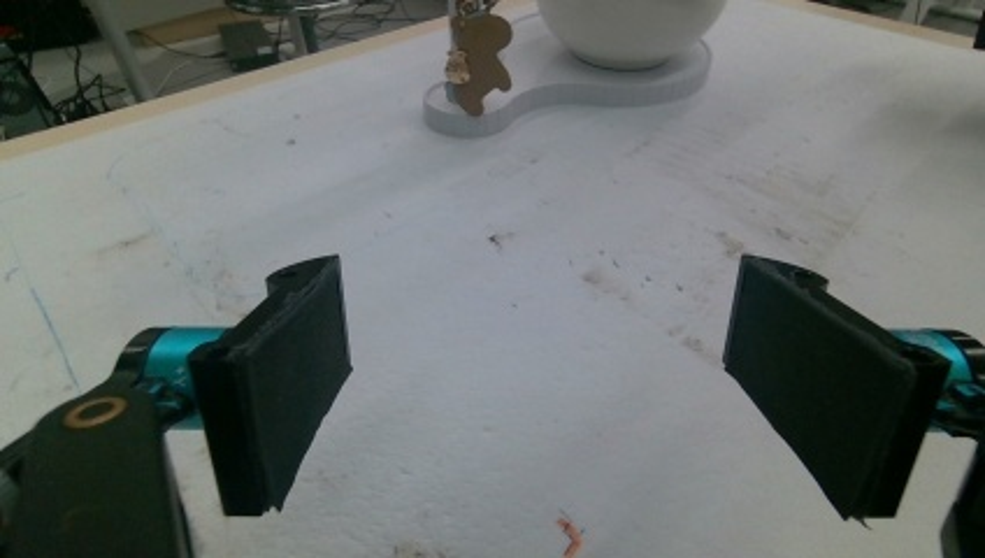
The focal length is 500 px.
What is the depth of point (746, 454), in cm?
16.6
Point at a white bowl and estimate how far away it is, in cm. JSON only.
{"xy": [621, 33], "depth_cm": 32.2}
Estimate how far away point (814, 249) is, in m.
0.24
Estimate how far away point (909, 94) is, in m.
0.38
